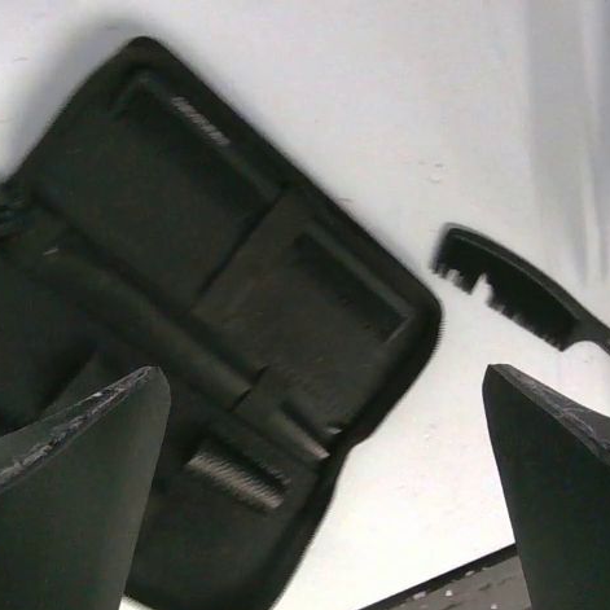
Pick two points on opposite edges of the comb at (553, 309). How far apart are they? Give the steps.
Actual span ≈ 3.4 cm
Edge pixels: (537, 336), (565, 291)
Span in the image = √((565 - 537)² + (336 - 291)²) = 53 px
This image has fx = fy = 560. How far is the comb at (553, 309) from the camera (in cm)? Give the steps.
Depth = focal length · actual span / span in the image = 560 · 3.4 / 53 = 35.9 cm
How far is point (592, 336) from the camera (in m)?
0.37
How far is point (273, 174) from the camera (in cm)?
27.7
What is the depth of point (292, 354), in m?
0.30
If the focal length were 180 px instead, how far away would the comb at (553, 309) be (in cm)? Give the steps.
Depth = focal length · actual span / span in the image = 180 · 3.4 / 53 = 11.5 cm
